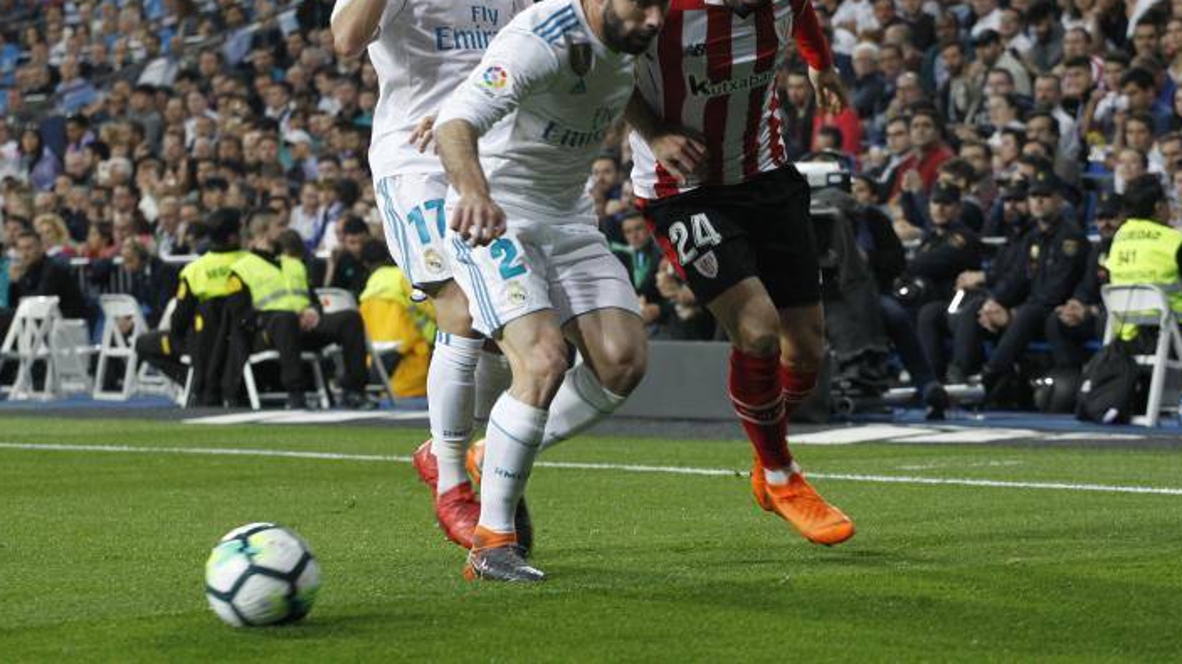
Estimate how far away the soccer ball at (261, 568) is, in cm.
554.7
